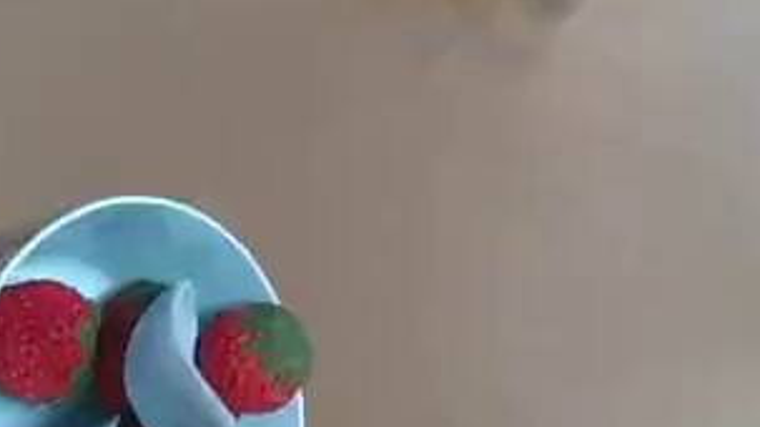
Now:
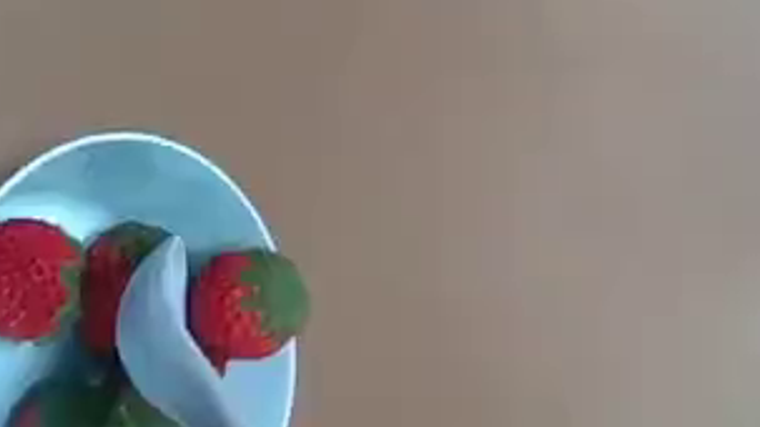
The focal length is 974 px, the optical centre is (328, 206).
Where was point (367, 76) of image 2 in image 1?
[367, 158]
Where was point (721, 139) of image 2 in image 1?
[702, 231]
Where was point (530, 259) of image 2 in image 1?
[524, 343]
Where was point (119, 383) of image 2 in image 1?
out of view
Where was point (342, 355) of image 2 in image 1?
out of view
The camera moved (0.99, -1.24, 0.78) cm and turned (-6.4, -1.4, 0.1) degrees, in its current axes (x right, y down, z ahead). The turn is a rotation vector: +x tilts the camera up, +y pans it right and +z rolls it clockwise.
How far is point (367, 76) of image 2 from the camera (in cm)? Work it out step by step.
In image 1: (367, 158)
Lens distortion: small
Without the rotation = (367, 158) rotated by (6.4, 1.4, -0.1) degrees = (391, 48)
Shift in y = 48 − 76 = -28 px
Pixels from centre = 48 − 206 = -158 px
Depth = (focal length × move down − pixels from centre × move ahead) / shift = (974 × (-1.24) − (-158) × 0.78) / (-28) = (-1207.76 − (-123.24)) / (-28) = -1084.52 / (-28) = 38.7 cm
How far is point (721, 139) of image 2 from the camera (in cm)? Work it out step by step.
In image 1: (702, 231)
Lens distortion: small
Without the rotation = (702, 231) rotated by (6.4, 1.4, -0.1) degrees = (731, 121)
Shift in y = 121 − 139 = -18 px
Pixels from centre = 121 − 206 = -85 px
Depth = (focal length × move down − pixels from centre × move ahead) / shift = (974 × (-1.24) − (-85) × 0.78) / (-18) = (-1207.76 − (-66.3)) / (-18) = -1141.46 / (-18) = 63.4 cm
